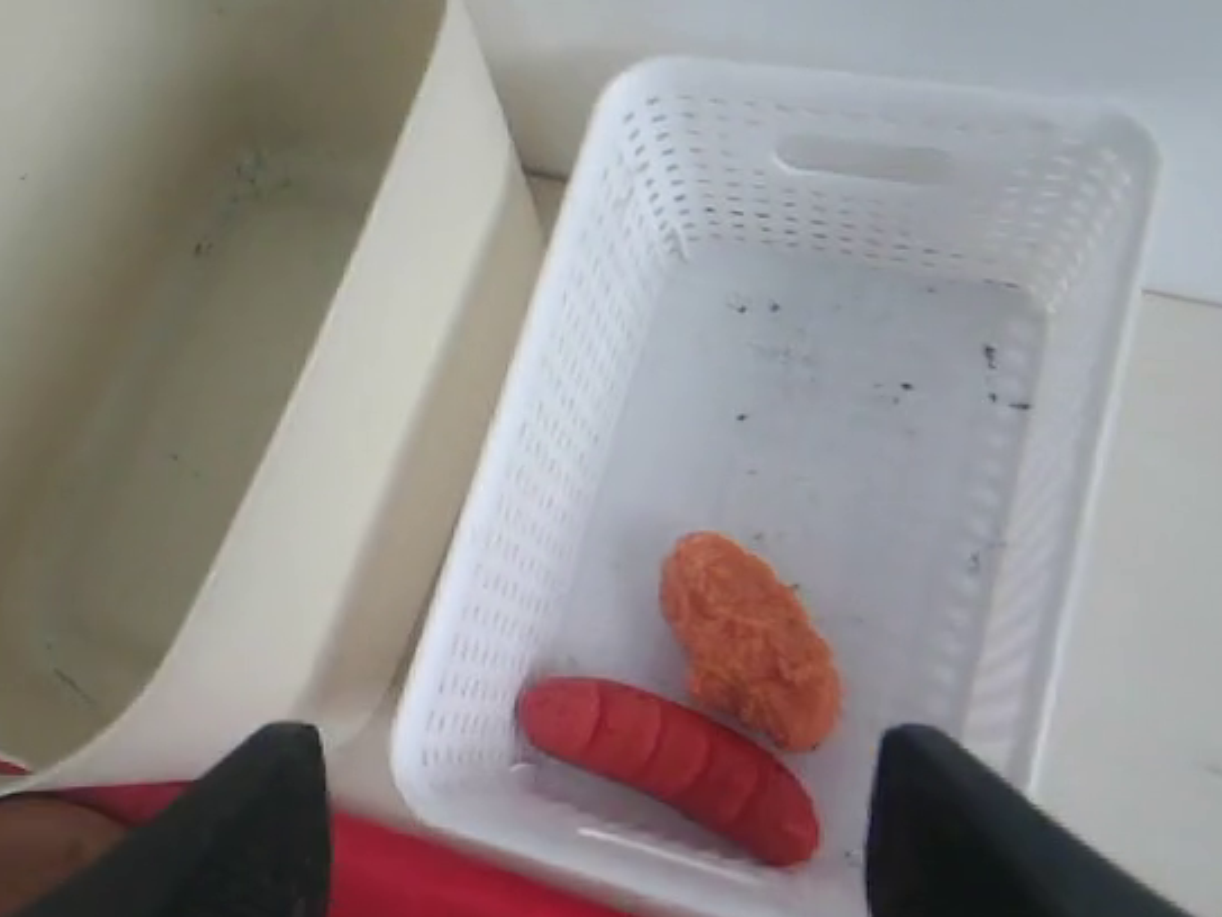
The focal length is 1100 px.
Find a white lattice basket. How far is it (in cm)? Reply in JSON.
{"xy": [832, 309], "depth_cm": 36.3}
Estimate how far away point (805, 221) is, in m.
0.352
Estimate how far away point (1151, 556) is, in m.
0.328
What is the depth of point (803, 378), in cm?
36.0
